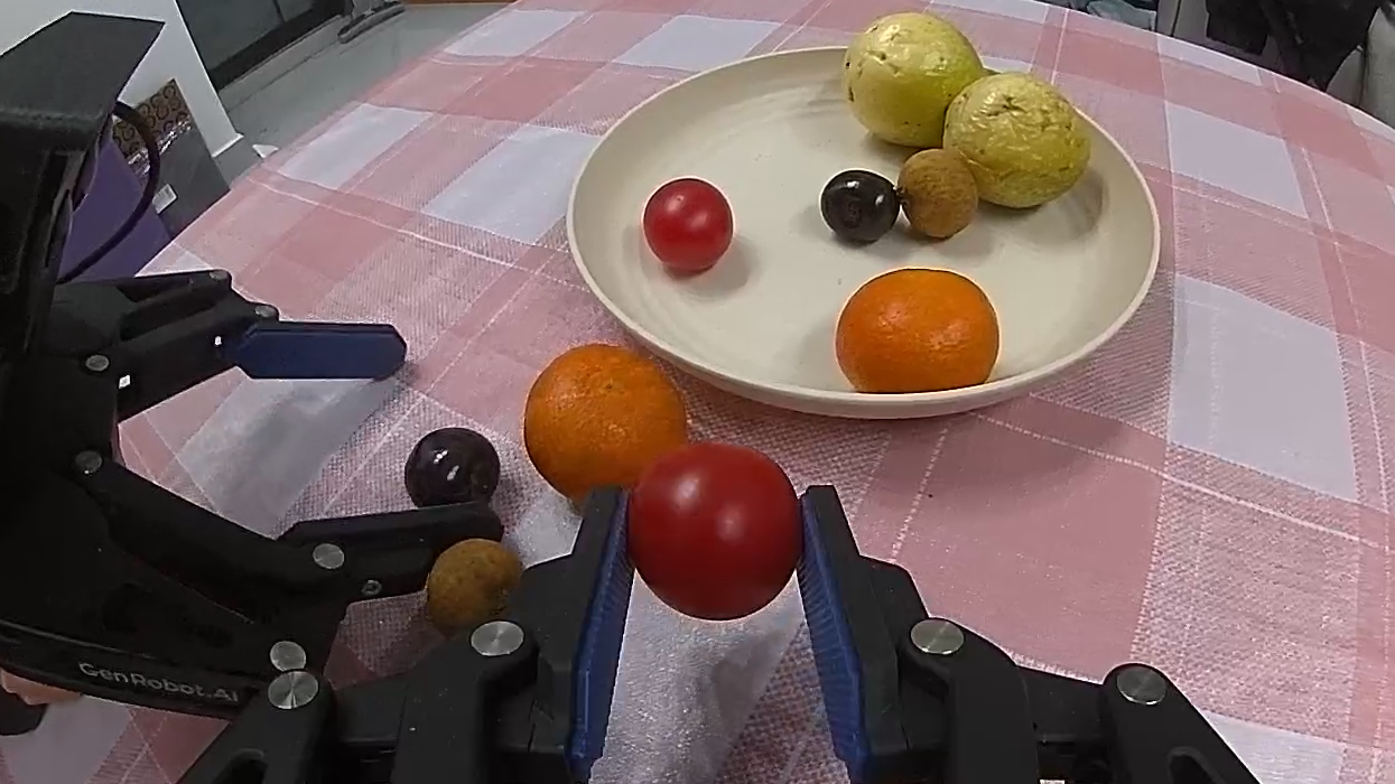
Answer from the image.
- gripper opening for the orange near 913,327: 4.0 centimetres
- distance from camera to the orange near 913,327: 15.6 centimetres
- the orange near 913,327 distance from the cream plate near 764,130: 15.5 centimetres
